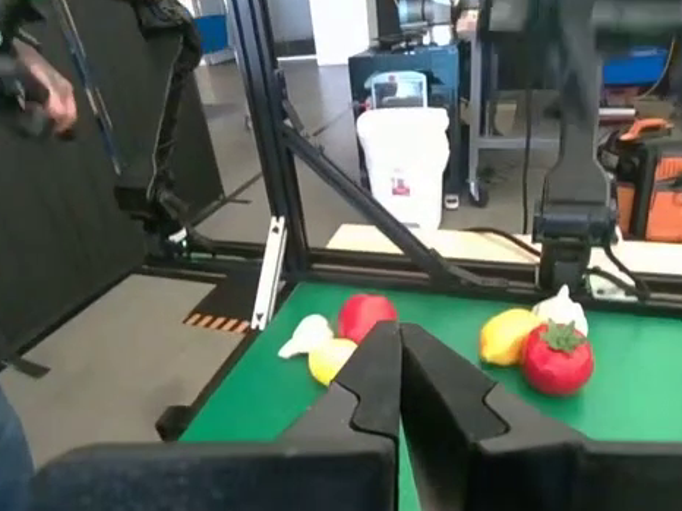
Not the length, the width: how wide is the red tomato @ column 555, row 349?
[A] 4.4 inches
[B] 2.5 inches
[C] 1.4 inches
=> [B]
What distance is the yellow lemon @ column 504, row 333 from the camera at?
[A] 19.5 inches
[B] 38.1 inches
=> [A]
